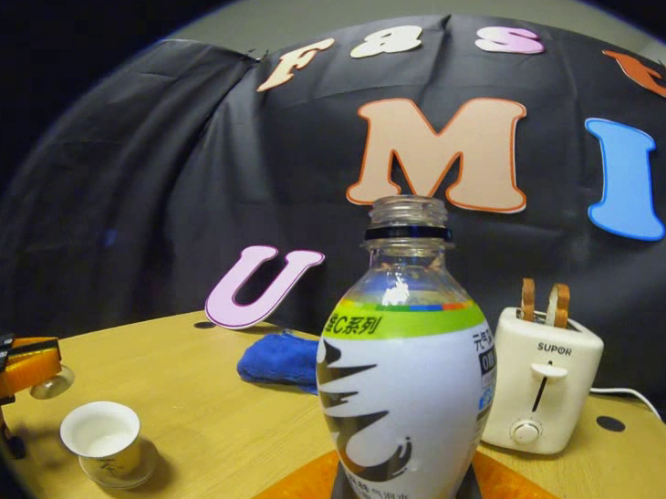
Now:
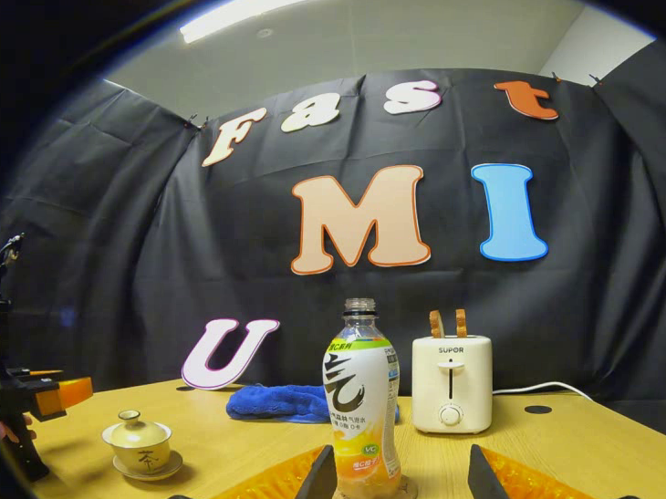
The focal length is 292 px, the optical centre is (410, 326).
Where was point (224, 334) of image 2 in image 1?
[260, 263]
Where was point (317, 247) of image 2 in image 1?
[381, 175]
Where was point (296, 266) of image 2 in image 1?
[354, 194]
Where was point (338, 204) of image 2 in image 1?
[415, 130]
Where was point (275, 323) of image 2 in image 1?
[319, 256]
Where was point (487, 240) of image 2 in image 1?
[598, 204]
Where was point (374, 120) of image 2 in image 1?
[464, 54]
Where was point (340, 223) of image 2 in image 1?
[415, 150]
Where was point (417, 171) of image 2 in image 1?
[518, 109]
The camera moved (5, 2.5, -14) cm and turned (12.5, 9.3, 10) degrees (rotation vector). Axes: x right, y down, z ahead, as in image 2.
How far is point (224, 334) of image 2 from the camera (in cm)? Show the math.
In image 1: (260, 263)
Lens distortion: too large to triangulate
Estimated depth ≈ 79.3 cm
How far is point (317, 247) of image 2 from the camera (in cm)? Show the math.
In image 1: (381, 175)
Lens distortion: too large to triangulate
Estimated depth ≈ 76.1 cm
